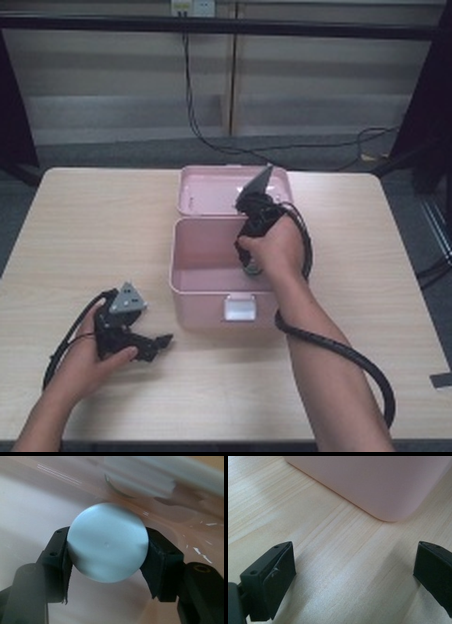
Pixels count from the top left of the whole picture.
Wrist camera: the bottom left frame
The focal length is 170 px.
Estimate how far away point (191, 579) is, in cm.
6.1
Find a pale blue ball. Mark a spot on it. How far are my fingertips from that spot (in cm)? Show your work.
Where the fingertips would meet: pixel (102, 540), depth ~ 11.2 cm
Pale blue ball: pixel (108, 542), depth ~ 7.9 cm
Ahead = object depth - fingertip depth = 7.9 - 11.2 = -3.3 cm
Right of the fingertips ~ 0.0 cm
Down from the fingertips ~ -0.1 cm
Total distance = sqrt(ahead**2 + right**2 + down**2) = sqrt((-3.3)**2 + 0.0**2 + (-0.1)**2) = 3.3 cm
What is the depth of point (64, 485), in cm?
14.7
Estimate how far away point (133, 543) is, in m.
0.080
